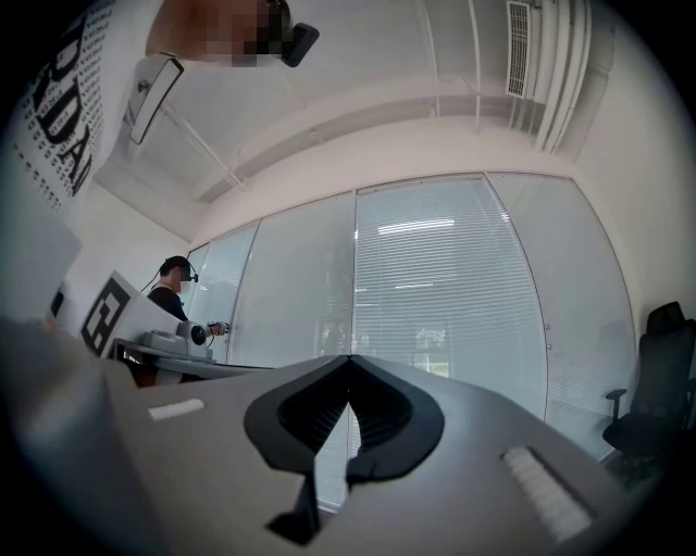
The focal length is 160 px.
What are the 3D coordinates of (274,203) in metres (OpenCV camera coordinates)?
(-0.744, -0.704, 1.497)

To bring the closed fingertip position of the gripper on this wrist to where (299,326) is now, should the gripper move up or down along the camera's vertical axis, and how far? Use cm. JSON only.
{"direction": "down", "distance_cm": 27.6}

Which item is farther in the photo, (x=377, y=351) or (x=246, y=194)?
(x=246, y=194)

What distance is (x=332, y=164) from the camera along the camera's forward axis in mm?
1429

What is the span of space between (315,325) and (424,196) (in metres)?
1.11

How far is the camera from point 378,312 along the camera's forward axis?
858 mm

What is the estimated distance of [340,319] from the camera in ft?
2.99

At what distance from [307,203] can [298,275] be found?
0.66 m

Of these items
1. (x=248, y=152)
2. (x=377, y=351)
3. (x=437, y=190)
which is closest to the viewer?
(x=377, y=351)

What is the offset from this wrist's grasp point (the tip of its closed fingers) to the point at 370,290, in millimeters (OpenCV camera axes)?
(126, 41, 808)

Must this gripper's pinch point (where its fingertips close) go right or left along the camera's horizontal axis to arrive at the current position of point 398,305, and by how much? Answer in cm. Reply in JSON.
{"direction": "right", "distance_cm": 26.7}

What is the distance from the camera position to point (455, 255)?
32.58 inches

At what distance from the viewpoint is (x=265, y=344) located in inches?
39.85

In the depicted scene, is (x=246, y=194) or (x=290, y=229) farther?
(x=246, y=194)

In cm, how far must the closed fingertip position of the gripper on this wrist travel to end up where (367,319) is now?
78.9

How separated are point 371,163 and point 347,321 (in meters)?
1.30

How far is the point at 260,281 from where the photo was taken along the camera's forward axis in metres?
1.21

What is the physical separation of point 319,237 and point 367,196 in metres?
0.47

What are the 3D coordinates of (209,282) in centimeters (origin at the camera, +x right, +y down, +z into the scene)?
(-151.8, 10.0, 148.0)

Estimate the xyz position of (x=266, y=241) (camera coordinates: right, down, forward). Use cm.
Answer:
(-71.8, -28.2, 134.5)

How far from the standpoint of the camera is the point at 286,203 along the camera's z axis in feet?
4.68

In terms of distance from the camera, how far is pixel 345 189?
1.25 meters

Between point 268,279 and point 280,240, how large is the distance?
0.34m

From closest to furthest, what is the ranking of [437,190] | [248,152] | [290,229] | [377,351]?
[377,351]
[437,190]
[290,229]
[248,152]

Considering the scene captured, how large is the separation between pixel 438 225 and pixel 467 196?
1.123 ft

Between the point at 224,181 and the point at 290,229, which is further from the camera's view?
the point at 224,181

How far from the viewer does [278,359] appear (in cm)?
94.5
